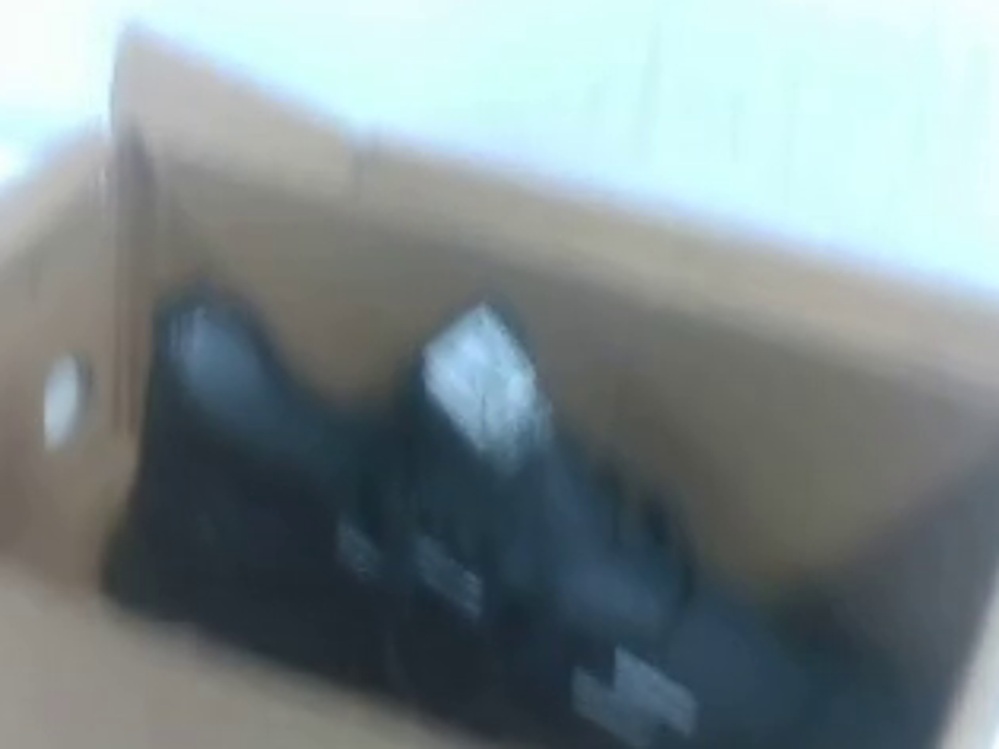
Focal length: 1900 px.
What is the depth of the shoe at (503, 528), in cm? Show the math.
Actual size ≈ 17.7 cm
Edge pixels: (149, 397), (773, 628)
Apparent size = √((773 - 149)² + (628 - 397)²) = 665 px
Distance = focal length · actual size / apparent size = 1900 · 17.7 / 665 = 50.6 cm
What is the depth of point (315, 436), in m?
0.50
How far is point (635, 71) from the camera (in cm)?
73.2
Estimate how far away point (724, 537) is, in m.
0.61
